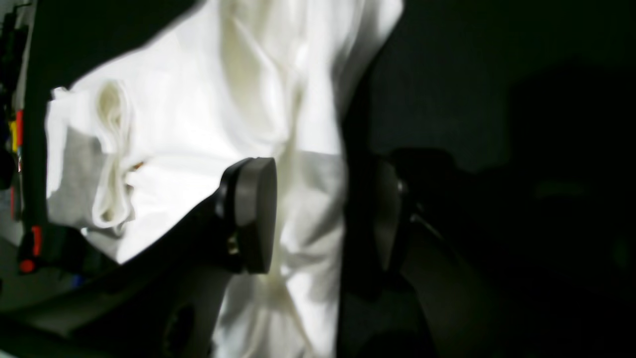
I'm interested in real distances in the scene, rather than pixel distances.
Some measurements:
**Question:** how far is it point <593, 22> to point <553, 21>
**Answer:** 12 millimeters

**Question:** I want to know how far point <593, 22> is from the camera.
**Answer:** 94 millimeters

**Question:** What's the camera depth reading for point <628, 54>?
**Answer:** 89 millimeters

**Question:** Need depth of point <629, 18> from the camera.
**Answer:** 88 millimeters

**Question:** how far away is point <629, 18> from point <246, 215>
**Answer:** 141 millimeters

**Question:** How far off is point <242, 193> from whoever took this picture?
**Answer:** 80 millimeters

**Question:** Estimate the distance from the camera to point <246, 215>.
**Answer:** 80 millimeters

